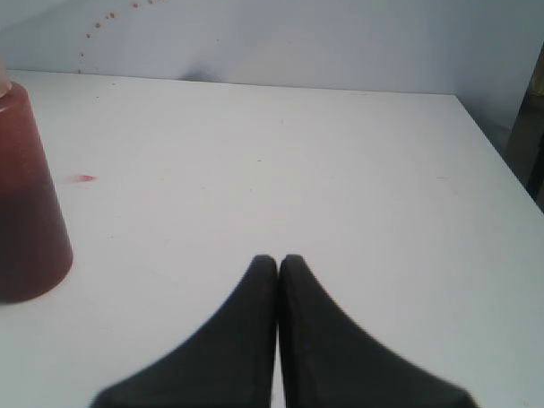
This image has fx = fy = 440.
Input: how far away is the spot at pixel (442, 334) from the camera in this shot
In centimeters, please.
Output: 32.7 cm
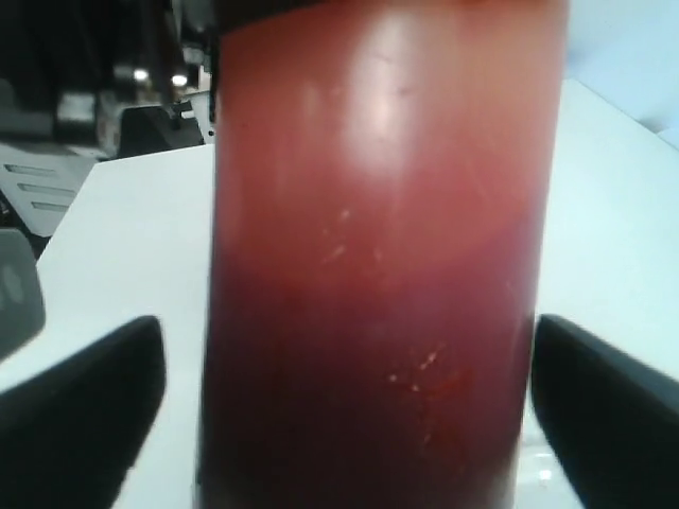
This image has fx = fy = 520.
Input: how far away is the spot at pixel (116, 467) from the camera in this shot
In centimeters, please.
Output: 10.2 cm
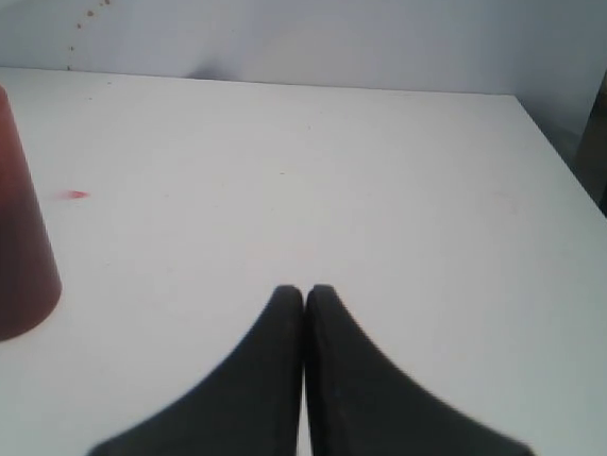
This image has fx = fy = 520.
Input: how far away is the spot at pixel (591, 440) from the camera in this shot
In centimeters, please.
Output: 30.0 cm
